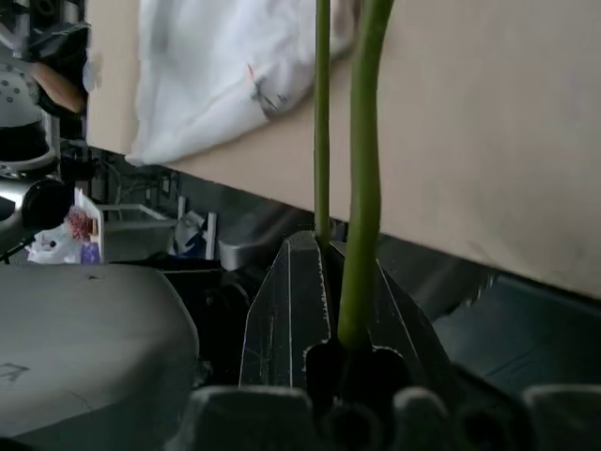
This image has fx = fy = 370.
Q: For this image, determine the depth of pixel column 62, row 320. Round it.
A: 27 centimeters
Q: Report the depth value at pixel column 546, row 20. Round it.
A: 12 centimeters
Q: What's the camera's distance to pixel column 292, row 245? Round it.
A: 8 centimeters
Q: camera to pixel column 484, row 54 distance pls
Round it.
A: 13 centimeters
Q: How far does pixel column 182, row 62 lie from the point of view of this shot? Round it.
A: 32 centimeters
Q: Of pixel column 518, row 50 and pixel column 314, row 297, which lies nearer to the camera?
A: pixel column 314, row 297
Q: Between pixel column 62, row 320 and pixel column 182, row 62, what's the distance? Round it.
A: 23 centimeters
